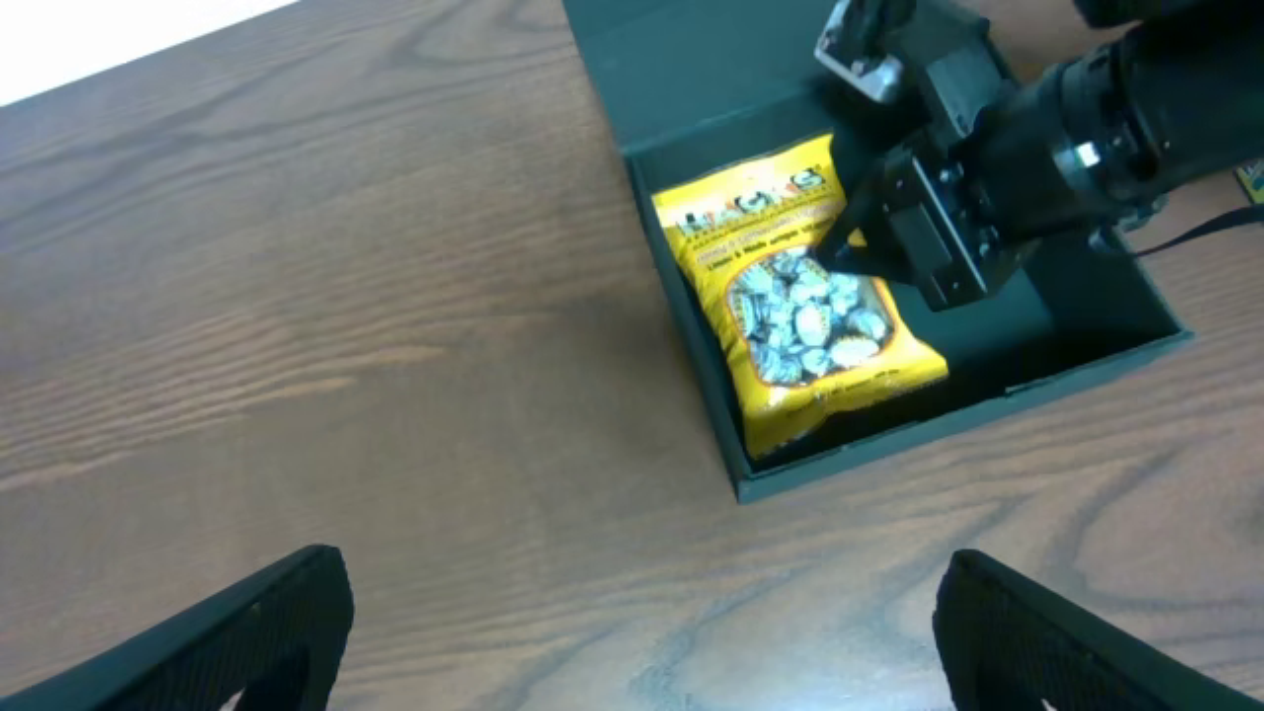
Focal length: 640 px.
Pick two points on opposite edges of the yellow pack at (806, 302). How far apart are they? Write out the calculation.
Real span ~ 15.4 cm
Opposite edges: (751, 161), (848, 409)
Span in pixels = sqrt((848 - 751)**2 + (409 - 161)**2) = 266 px
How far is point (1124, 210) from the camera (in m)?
0.220
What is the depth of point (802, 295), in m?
0.346
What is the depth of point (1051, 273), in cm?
34.3
